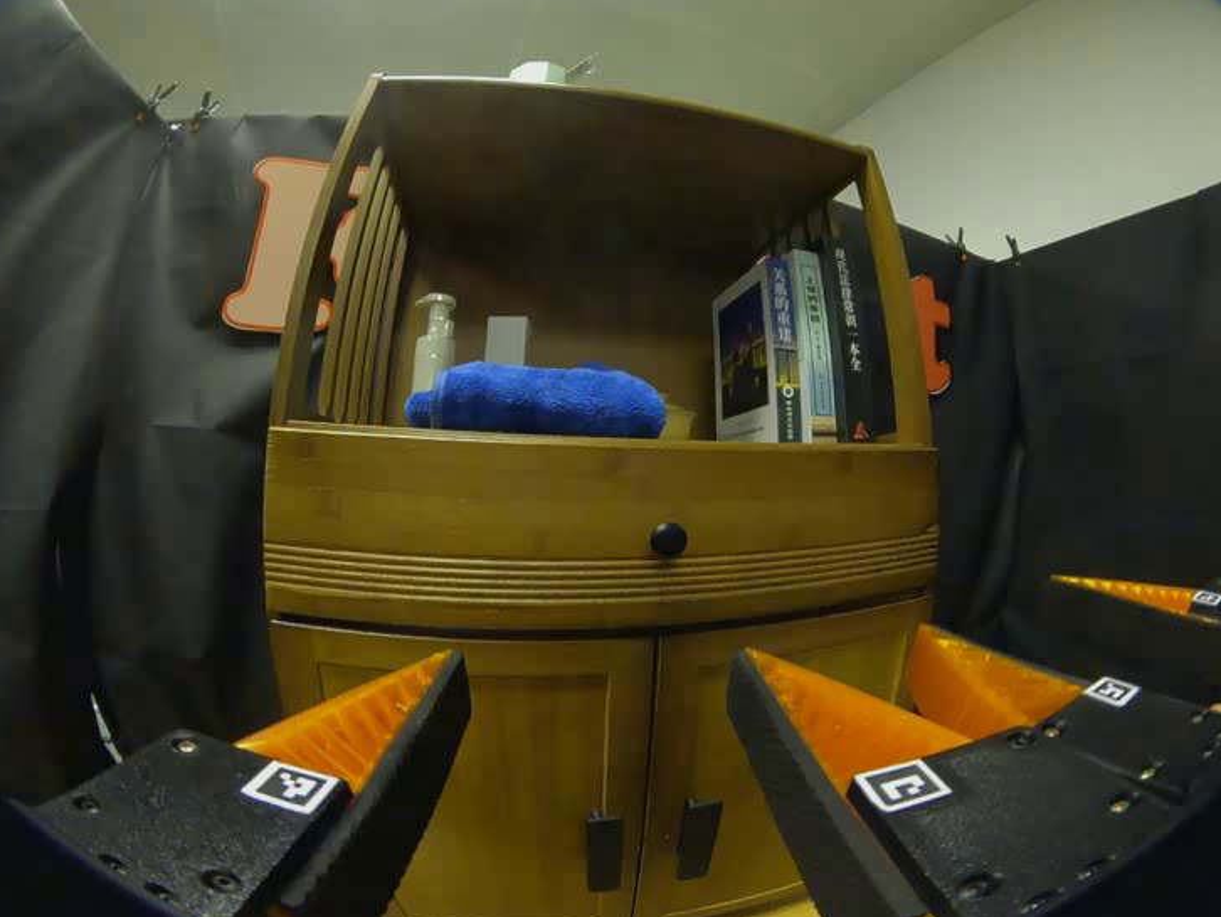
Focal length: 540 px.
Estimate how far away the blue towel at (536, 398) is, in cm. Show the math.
Actual size ≈ 16.4 cm
Edges: (439, 395), (663, 403)
Apparent size = √((663 - 439)² + (403 - 395)²) = 224 px
Distance = focal length × actual size / apparent size = 540 × 16.4 / 224 = 39.5 cm
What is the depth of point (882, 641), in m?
0.362
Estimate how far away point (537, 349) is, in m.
0.730
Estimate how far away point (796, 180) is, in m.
0.596
